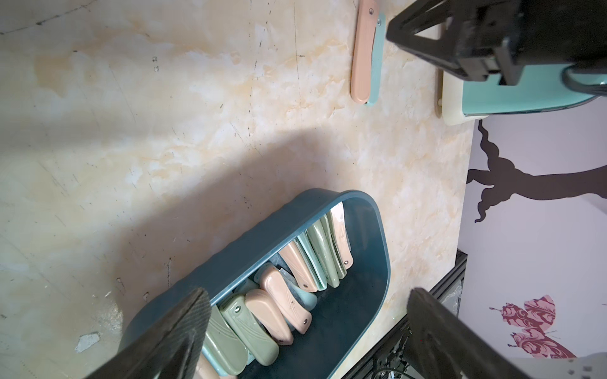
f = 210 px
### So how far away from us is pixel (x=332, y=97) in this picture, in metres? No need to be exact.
Somewhere near 0.23 m.

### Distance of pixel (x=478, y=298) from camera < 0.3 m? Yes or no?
No

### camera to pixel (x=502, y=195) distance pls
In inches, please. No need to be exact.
Its depth is about 21 in.

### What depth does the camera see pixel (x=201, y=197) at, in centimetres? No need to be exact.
Its depth is about 17 cm.

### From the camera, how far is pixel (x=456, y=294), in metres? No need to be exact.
Roughly 0.63 m from the viewpoint.

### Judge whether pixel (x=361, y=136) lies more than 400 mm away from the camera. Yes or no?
No

